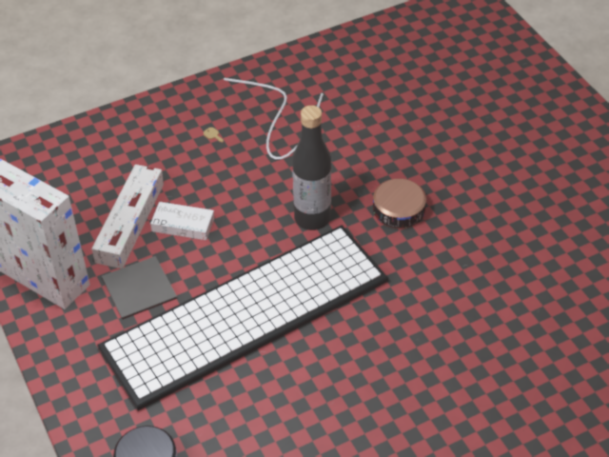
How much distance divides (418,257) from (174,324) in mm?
398

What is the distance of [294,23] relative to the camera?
3.522m

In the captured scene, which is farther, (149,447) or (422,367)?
(422,367)

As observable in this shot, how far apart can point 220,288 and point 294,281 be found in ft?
0.374

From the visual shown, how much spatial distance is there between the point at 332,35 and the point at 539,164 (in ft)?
1.588

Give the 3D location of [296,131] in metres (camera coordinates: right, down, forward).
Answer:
(-0.014, -0.168, 2.051)

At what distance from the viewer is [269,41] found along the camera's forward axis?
11.380ft

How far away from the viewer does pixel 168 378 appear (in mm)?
1696

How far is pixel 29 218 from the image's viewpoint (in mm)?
1665

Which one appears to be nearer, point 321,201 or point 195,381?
point 195,381

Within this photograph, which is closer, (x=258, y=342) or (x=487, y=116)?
(x=258, y=342)

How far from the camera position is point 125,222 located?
1868 millimetres

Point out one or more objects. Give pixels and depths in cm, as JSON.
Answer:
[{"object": "bottle", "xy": [311, 173], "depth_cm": 180.2}, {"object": "box", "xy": [127, 216], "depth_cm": 187.6}]

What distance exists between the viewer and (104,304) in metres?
1.807

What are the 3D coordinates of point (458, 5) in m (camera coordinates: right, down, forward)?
(0.296, -0.430, 2.275)

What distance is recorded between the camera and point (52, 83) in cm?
336.0

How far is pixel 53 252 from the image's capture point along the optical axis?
170.9cm

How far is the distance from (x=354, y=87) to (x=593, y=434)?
788mm
